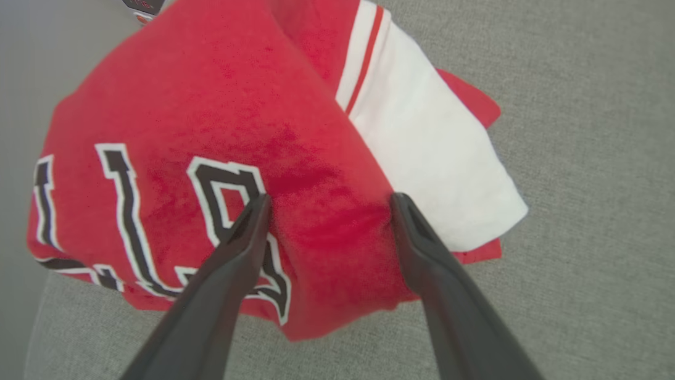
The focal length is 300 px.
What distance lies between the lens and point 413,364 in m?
0.154

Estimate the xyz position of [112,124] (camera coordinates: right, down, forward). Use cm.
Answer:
(-7.0, -2.0, 8.8)

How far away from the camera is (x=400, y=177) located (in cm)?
13.1

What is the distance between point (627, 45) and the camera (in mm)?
183

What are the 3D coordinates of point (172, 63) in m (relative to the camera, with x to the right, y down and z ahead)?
(-0.050, -0.039, 0.087)

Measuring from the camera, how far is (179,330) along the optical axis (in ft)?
0.194

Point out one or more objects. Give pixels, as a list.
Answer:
- garment (221, 93)

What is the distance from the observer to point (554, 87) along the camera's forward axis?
0.176m

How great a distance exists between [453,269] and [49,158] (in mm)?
127

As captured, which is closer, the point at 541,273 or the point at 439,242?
the point at 439,242

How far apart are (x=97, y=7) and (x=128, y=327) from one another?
0.752 meters

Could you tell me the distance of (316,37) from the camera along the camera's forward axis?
0.406ft

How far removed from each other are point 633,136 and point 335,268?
18.9 cm

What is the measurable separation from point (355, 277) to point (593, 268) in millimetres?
138

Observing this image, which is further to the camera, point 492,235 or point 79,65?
point 79,65

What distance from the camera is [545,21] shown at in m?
0.185

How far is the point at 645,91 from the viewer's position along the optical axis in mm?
177

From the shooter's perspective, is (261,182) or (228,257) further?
(261,182)
